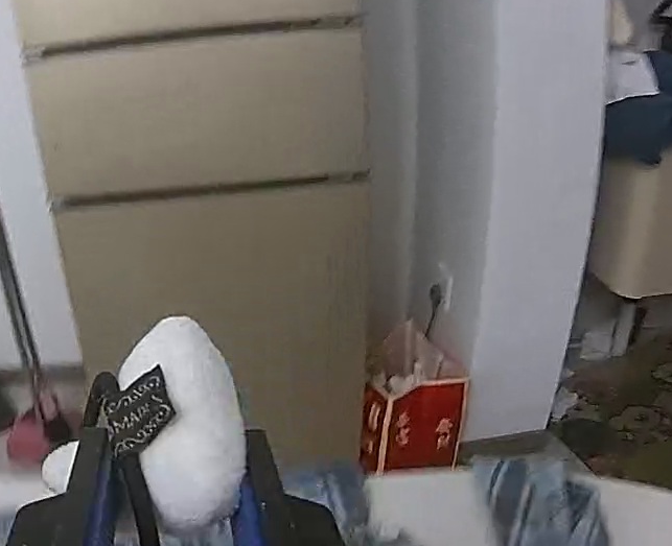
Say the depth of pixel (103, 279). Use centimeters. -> 103.7
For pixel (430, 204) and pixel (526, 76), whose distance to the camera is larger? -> pixel (430, 204)
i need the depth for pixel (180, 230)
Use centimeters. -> 102.1
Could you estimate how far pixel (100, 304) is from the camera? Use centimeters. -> 105.6
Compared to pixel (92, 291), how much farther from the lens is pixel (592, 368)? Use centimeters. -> 77.5
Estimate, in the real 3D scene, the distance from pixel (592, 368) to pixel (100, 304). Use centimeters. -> 143.0
